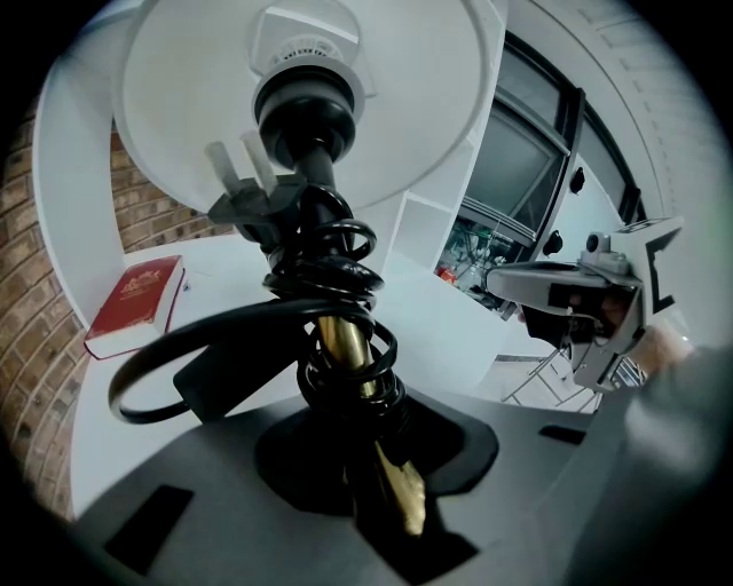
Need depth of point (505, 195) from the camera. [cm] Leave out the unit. 108.8
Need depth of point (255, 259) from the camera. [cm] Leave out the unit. 45.2
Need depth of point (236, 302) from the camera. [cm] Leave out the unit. 30.5
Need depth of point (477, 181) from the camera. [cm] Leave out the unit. 106.7
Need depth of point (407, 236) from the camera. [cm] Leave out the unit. 70.6
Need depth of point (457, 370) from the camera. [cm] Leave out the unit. 29.7
